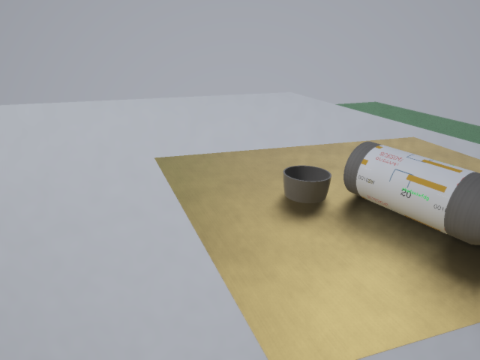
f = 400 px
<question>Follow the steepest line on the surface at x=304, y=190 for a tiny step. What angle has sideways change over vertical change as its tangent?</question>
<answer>6°.</answer>
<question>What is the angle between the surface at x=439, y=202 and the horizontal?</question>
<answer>80°.</answer>
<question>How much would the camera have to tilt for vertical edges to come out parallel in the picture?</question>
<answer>21°.</answer>
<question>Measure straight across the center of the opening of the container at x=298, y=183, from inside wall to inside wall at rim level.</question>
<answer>1.6 in.</answer>
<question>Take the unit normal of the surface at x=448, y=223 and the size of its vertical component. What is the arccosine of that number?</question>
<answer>71°.</answer>
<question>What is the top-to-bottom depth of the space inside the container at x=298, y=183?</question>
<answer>0.7 in.</answer>
